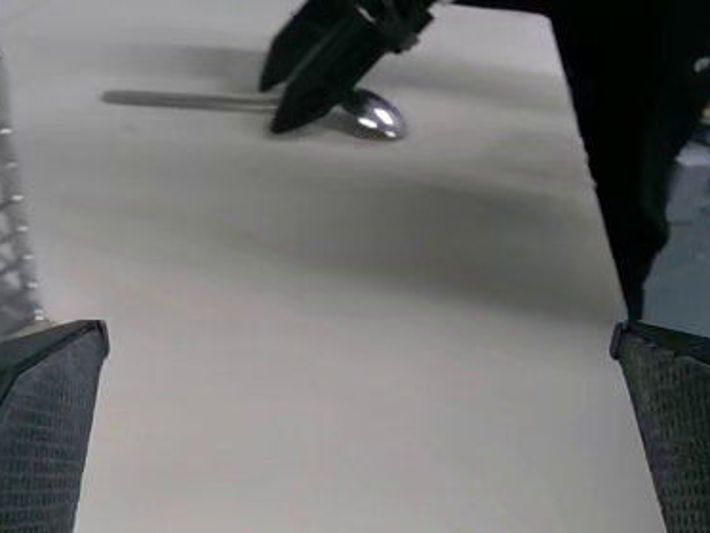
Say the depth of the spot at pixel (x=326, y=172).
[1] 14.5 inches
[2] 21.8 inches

[1] 14.5 inches

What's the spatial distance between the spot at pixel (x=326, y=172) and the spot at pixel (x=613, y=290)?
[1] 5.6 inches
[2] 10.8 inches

[1] 5.6 inches

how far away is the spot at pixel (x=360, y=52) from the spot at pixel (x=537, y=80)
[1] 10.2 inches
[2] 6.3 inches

[2] 6.3 inches

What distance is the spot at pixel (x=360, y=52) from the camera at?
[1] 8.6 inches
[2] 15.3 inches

[2] 15.3 inches

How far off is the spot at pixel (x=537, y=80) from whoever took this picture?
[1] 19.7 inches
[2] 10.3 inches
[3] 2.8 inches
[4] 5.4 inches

[1] 19.7 inches

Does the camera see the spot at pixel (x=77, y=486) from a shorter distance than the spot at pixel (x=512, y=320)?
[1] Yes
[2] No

[1] Yes

